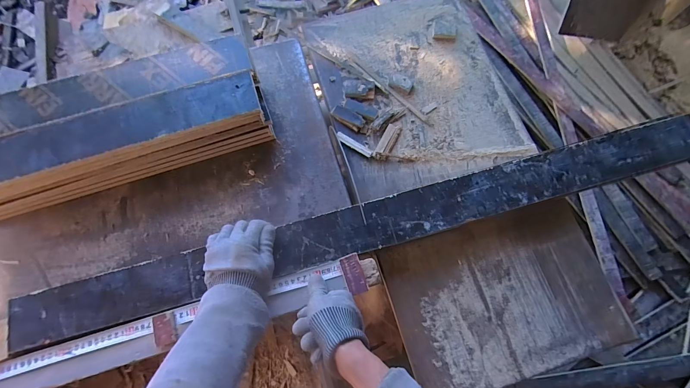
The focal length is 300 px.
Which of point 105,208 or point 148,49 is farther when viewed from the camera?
point 148,49

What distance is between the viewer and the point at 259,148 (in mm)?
606

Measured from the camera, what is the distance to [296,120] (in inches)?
24.55

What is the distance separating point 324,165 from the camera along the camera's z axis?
60.0 centimetres

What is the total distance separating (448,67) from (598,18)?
4.295 ft

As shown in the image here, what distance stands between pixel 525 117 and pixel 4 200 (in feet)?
5.37

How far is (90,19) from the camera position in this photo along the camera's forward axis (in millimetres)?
1625

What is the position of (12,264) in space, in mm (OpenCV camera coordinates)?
(-610, 129, 550)

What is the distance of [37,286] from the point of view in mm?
531

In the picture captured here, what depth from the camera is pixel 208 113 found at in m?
0.50

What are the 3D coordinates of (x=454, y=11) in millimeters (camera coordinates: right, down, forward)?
(254, -423, 696)

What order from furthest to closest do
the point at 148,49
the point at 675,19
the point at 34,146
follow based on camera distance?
the point at 675,19 → the point at 148,49 → the point at 34,146

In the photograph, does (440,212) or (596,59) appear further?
(596,59)

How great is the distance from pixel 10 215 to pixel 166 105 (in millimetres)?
370

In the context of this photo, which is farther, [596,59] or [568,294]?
[596,59]

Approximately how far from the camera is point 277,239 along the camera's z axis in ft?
1.64

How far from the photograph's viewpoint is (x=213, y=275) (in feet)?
1.50

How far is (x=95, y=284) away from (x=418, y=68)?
0.73 m

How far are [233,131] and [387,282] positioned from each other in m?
0.39

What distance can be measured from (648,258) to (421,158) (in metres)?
1.28

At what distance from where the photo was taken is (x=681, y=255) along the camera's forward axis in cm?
126.4

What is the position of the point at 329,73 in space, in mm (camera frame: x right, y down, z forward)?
(-34, -265, 656)

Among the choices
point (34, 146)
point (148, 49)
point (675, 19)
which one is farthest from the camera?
point (675, 19)
